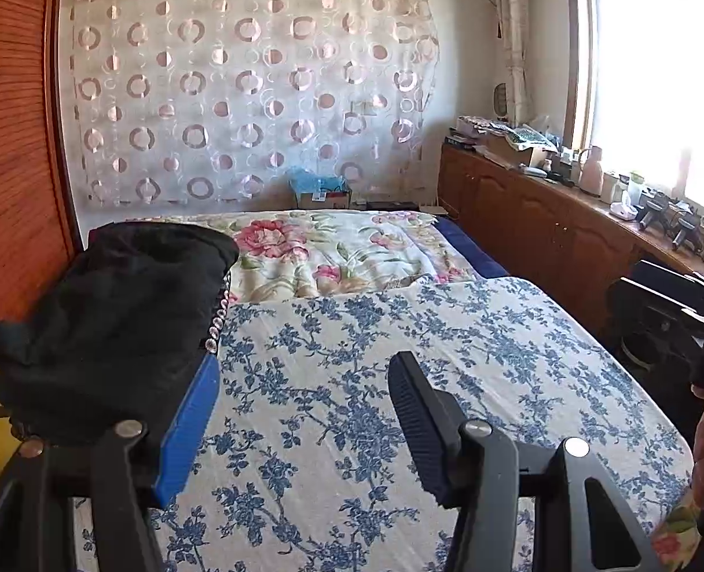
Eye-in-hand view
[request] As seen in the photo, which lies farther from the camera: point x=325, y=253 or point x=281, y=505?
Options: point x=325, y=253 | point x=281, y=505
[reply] point x=325, y=253
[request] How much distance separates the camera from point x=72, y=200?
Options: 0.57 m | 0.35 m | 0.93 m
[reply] 0.93 m
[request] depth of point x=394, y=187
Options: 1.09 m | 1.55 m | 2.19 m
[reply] 2.19 m
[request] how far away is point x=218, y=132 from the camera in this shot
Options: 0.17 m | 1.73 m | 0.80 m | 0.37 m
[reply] 1.73 m
